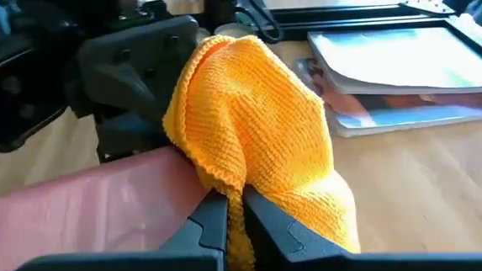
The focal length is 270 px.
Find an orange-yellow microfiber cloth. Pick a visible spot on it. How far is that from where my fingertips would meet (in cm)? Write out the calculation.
Where the fingertips would meet: at (239, 198), depth ≈ 10.9 cm
Orange-yellow microfiber cloth: at (245, 124), depth ≈ 10.1 cm
Ahead = object depth - fingertip depth = 10.1 - 10.9 = -0.8 cm
Right of the fingertips ≈ 0.1 cm
Down from the fingertips ≈ -2.8 cm
Total distance = √(ahead² + right² + down²) = √((-0.8)² + 0.1² + (-2.8)²) = 2.9 cm
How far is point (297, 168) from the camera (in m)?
0.102
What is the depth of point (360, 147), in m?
0.285
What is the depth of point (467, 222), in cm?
23.2
